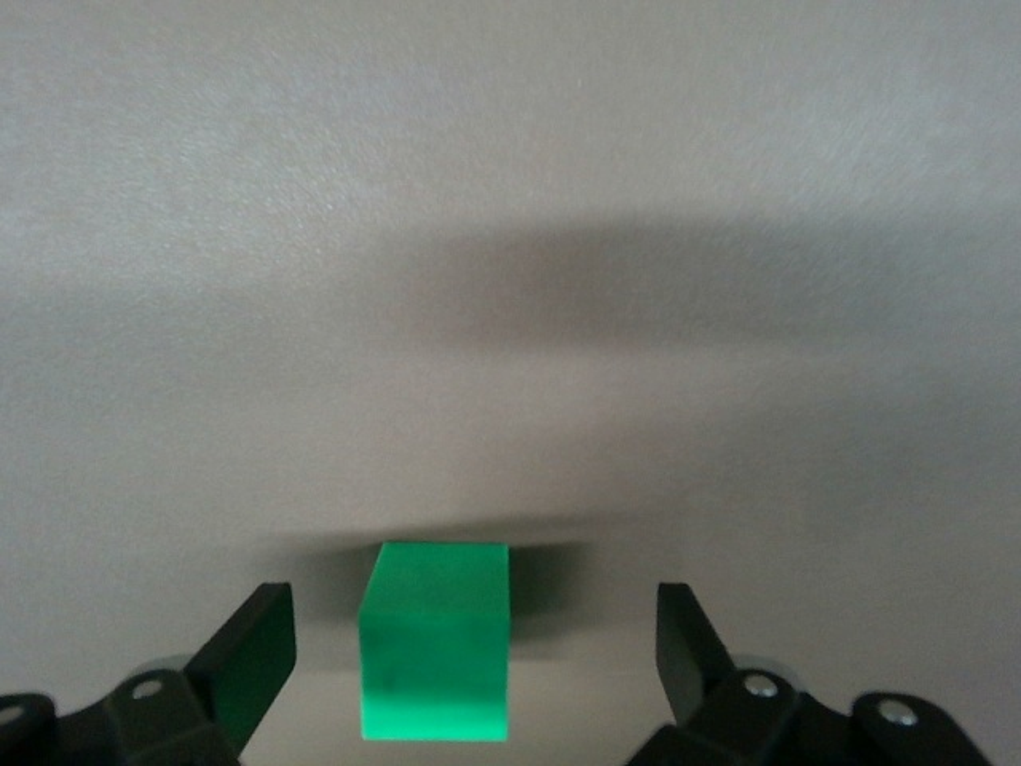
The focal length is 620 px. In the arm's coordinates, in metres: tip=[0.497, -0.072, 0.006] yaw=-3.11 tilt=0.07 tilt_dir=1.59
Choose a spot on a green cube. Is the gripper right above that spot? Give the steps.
Green cube: at (434, 642)
Spot straight below the gripper: (476, 623)
Error right in the picture: about -0.007 m
Error up in the picture: about 0.014 m, after correcting for the viewing angle (in raw pixels, the point is below the landing spot)
Picture right, in the arm's axes = (cos(yaw), sin(yaw)) = (cos(-3.11), sin(-3.11)) = (-1.000, -0.032)
Picture up, in the arm's axes = (-sin(yaw), cos(yaw)) = (0.032, -1.000)
Move = error right * picture right + error up * picture up = -0.007 * (-1.000, -0.032) + 0.014 * (0.032, -1.000) = (0.007, -0.014) m
Goal = tip + move = (0.497, -0.072) + (0.007, -0.014) = (0.504, -0.086) m
Length of the move = sqrt(0.007^2 + (-0.014)^2) = 0.016 m
Lined up (within 0.02 m)? 0.016 < 0.02, so yes
